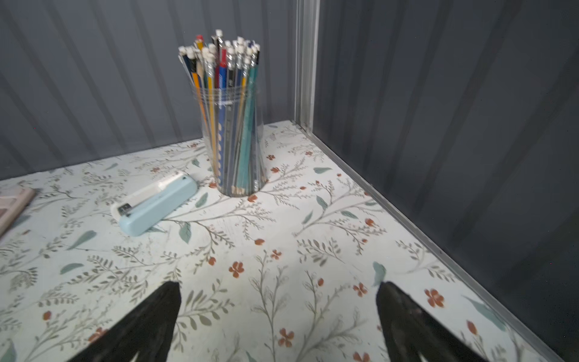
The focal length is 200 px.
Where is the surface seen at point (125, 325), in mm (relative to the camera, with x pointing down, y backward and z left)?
(47, -67, 51)

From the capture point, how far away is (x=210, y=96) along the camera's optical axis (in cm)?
22.7

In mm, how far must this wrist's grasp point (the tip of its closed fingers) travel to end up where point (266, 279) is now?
130

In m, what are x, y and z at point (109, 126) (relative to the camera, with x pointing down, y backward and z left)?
(-0.095, -0.414, 0.345)

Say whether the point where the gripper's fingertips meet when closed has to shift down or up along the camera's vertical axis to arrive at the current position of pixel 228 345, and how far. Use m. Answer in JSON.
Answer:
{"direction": "down", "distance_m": 0.084}

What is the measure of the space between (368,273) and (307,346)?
0.091 metres

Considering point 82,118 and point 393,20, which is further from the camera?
point 82,118

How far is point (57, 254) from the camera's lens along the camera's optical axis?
244 mm

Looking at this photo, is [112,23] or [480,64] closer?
[480,64]

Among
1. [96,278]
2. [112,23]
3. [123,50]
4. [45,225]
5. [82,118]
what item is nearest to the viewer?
[96,278]

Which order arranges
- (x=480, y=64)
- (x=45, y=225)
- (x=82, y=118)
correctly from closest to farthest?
(x=480, y=64) → (x=45, y=225) → (x=82, y=118)

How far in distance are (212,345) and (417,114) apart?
32.8 cm

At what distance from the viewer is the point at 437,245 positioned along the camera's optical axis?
275mm

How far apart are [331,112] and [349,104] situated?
6.5 centimetres

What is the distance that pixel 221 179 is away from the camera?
30.0 centimetres

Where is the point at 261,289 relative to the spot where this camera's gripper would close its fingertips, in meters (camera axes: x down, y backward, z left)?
(0.057, -0.111, 0.016)

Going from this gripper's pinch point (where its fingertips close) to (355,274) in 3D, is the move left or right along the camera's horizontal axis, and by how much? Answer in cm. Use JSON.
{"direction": "right", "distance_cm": 8.1}

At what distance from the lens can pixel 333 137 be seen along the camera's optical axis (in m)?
0.461

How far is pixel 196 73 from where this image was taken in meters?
0.219

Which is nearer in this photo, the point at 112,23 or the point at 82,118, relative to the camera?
the point at 112,23

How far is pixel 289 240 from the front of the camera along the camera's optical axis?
0.248 metres

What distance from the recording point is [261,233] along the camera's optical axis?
10.15 inches

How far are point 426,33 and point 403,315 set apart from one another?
0.279 metres

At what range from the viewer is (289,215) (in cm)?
27.8

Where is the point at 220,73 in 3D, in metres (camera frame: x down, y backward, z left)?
(-0.100, -0.211, 0.061)

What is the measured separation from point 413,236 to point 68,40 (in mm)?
582

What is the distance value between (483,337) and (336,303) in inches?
4.69
